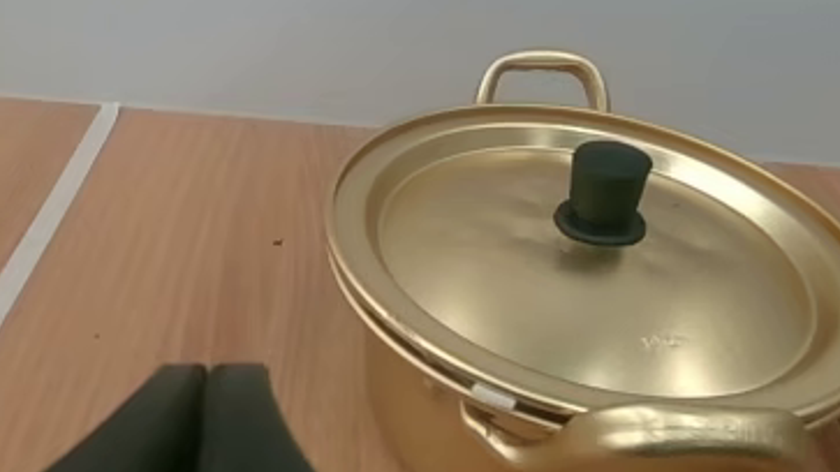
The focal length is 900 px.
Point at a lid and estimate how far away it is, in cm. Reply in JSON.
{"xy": [575, 257], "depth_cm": 27.0}
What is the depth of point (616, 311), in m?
0.251
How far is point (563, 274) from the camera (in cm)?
26.2
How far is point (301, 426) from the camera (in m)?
0.306
